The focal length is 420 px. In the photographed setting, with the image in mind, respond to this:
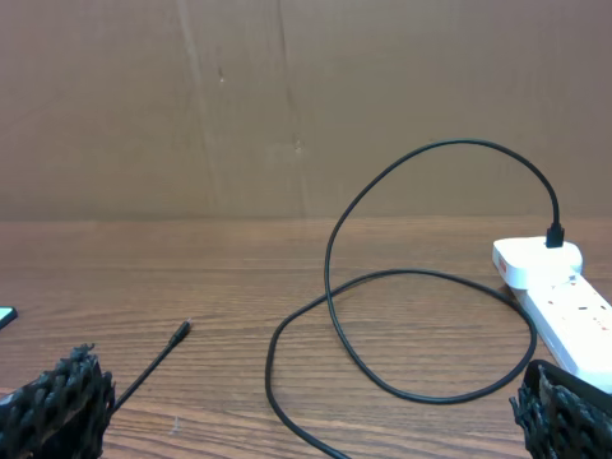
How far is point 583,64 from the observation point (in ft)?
1.589

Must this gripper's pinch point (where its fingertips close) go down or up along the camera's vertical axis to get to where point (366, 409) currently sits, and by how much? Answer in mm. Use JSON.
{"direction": "down", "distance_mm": 103}

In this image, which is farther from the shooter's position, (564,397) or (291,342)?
(291,342)

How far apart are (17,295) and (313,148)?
1.461ft

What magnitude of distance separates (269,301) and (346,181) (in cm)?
24.3

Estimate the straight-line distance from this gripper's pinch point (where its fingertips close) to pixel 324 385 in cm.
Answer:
26.4

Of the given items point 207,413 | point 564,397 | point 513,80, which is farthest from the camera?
point 513,80

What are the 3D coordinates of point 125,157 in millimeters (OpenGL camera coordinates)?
(-300, 120, -700)

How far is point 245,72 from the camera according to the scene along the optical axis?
587mm

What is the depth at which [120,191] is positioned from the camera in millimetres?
733

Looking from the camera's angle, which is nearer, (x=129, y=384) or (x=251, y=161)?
(x=129, y=384)

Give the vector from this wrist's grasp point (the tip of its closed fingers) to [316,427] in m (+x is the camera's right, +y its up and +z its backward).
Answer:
(0.005, -0.112, -0.210)

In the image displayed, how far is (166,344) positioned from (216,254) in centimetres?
19.1

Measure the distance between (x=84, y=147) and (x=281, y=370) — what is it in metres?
0.560

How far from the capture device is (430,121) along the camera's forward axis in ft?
1.825

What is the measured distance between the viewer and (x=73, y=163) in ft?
2.401

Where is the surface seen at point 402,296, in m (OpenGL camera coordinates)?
(0.103, -0.071, -0.438)

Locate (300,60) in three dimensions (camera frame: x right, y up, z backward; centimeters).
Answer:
(-0.8, 23.0, -56.2)

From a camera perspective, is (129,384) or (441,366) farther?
(129,384)

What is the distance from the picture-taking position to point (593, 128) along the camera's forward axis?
51.3 cm

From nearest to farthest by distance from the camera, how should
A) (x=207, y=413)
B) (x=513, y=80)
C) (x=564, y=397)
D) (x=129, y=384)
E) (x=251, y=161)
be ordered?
(x=564, y=397) → (x=207, y=413) → (x=129, y=384) → (x=513, y=80) → (x=251, y=161)

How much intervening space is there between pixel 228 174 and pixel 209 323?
0.293 meters

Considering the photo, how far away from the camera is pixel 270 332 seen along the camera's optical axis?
1.356ft

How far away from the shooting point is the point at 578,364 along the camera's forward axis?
29.7 centimetres

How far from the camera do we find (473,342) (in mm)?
363

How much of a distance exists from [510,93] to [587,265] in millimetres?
232

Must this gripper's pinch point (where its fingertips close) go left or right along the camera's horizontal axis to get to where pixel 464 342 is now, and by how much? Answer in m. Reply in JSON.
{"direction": "right", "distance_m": 0.138}
